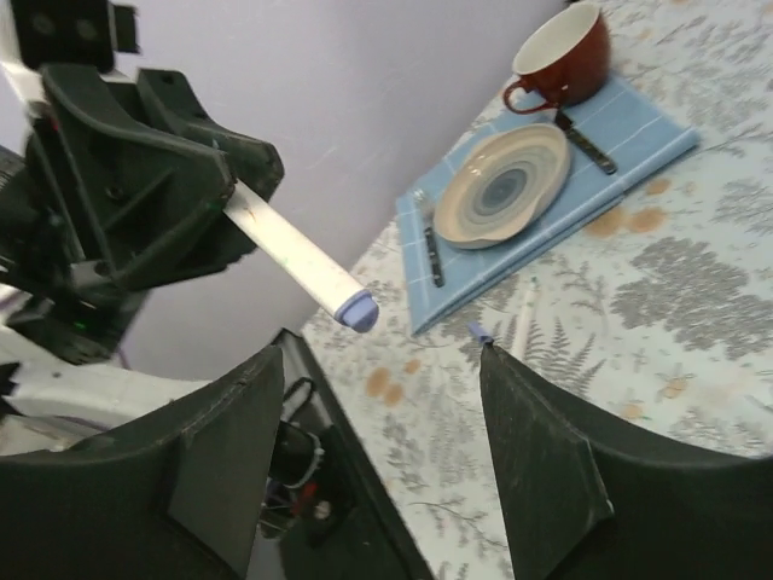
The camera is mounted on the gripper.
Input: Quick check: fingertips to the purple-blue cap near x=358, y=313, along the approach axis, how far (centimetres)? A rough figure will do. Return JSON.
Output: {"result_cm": 1}
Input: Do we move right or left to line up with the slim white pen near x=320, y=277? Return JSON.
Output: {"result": "left"}
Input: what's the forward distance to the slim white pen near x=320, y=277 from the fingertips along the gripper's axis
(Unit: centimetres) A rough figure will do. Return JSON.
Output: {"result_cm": 2}
